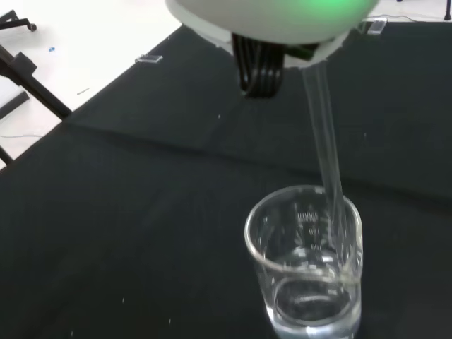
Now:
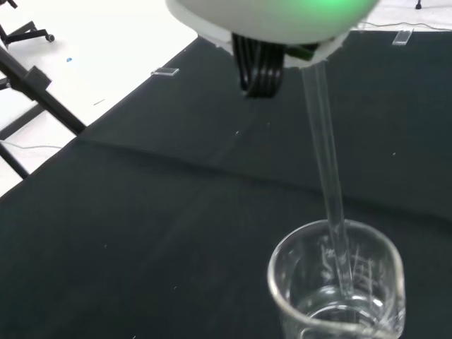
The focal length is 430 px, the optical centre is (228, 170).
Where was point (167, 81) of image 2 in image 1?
[151, 68]
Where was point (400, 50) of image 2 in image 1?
[374, 39]
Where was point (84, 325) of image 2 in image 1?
[75, 294]
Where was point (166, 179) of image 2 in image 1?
[151, 160]
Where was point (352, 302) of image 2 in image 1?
[320, 262]
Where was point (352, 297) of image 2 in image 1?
[321, 257]
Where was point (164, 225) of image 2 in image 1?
[150, 202]
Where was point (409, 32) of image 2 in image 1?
[384, 22]
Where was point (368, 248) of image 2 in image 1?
[334, 212]
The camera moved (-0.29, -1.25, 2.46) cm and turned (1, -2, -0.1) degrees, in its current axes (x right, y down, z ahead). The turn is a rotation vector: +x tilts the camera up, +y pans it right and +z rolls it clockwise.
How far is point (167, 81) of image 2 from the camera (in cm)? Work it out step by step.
In image 1: (151, 68)
Lens distortion: small
Without the rotation = (151, 68) rotated by (-1, 2, 0.1) degrees = (167, 76)
Disparity in y = 76 - 81 = -5 px, too small to triangulate
Depth by eye ≈ 66.1 cm
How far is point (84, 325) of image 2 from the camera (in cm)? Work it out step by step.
In image 1: (75, 294)
Lens distortion: small
Without the rotation = (75, 294) rotated by (-1, 2, 0.1) degrees = (91, 300)
Disparity in y = 300 - 325 = -25 px
Pixels from centre = 300 - 170 = 130 px
Depth = (focal length · move down - pixels from centre · move ahead) / disparity = (430 · (-1.25) - 130 · 2.46) / (-25) = (-537.5 - 319.8) / (-25) = -857.3 / (-25) = 34.3 cm
